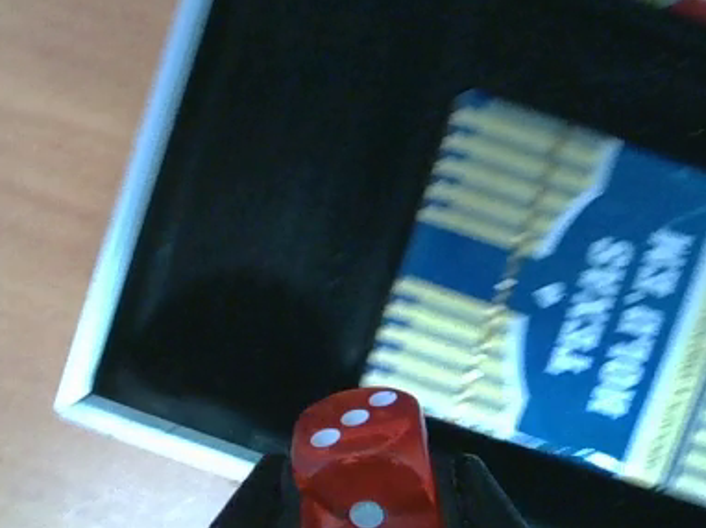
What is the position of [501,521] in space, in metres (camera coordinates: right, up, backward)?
(0.015, -0.026, -0.074)

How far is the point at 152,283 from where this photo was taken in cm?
15.3

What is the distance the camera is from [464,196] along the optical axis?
146 mm

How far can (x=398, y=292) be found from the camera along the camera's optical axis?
14.9 cm

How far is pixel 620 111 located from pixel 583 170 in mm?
18

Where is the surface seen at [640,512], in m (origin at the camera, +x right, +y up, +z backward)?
(0.060, -0.052, -0.153)

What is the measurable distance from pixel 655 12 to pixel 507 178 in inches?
1.89

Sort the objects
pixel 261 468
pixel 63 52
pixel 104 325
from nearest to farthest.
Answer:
pixel 261 468 → pixel 104 325 → pixel 63 52

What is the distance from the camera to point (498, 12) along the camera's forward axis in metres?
0.15

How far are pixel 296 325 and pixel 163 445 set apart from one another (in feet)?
0.12

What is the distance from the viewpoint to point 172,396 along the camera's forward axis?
0.15m

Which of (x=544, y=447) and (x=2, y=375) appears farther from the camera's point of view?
(x=2, y=375)

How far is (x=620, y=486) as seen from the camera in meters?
0.15

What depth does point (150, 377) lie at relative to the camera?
149 millimetres

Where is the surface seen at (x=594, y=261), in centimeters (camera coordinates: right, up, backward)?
(4.9, 0.1, -14.7)

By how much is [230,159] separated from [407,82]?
0.135ft

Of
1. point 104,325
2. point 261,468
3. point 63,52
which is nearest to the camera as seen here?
point 261,468

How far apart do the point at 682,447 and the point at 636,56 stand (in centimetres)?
8.3

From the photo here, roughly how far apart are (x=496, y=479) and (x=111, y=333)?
0.275ft

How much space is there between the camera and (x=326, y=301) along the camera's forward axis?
157 mm

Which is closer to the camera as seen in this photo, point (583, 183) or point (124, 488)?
point (583, 183)

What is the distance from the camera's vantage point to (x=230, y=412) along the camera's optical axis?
148mm

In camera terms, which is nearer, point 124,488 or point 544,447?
point 544,447
